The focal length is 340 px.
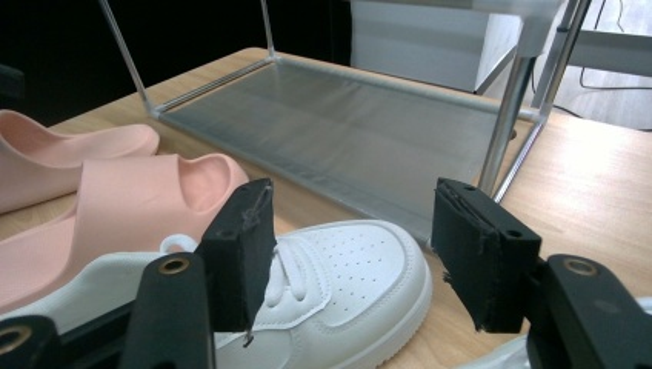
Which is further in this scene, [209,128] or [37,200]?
[209,128]

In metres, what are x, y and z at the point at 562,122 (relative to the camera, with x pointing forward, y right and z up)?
(0.408, 0.291, 0.076)

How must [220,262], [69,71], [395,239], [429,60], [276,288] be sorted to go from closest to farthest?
[220,262] < [276,288] < [395,239] < [69,71] < [429,60]

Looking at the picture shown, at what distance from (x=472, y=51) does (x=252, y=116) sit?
1496 millimetres

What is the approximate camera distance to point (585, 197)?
31.0 centimetres

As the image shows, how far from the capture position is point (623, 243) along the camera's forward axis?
0.881 ft

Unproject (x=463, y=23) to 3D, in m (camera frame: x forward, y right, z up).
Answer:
(1.565, 0.651, 0.755)

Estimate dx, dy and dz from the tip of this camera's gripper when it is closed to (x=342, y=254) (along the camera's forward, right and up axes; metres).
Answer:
(0.094, 0.002, -0.037)

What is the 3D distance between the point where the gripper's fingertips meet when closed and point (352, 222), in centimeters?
12.8

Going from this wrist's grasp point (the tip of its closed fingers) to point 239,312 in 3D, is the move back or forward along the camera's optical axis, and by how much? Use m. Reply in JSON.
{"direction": "back", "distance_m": 0.039}

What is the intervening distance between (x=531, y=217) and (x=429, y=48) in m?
1.643

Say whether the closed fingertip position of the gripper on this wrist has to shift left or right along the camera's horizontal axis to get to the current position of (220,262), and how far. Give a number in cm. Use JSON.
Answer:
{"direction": "left", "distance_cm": 3.1}

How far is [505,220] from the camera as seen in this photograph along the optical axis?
0.252 ft

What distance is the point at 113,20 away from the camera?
429 millimetres

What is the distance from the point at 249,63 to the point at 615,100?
6.185 ft

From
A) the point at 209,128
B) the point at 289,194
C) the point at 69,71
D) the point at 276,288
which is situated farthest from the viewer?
the point at 69,71

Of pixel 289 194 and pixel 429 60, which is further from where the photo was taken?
pixel 429 60

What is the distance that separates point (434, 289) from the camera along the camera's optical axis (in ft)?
0.821

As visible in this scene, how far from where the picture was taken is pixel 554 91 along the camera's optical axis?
1.273ft

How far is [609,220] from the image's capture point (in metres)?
0.287

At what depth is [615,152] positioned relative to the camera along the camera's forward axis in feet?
1.163

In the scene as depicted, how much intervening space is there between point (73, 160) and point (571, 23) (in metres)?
0.573

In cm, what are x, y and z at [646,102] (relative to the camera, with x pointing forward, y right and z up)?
(161.4, 155.8, 39.7)

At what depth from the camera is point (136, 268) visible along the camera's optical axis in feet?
0.557

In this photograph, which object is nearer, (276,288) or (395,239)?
(276,288)

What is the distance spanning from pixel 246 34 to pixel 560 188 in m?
1.490

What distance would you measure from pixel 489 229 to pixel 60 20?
4.536 feet
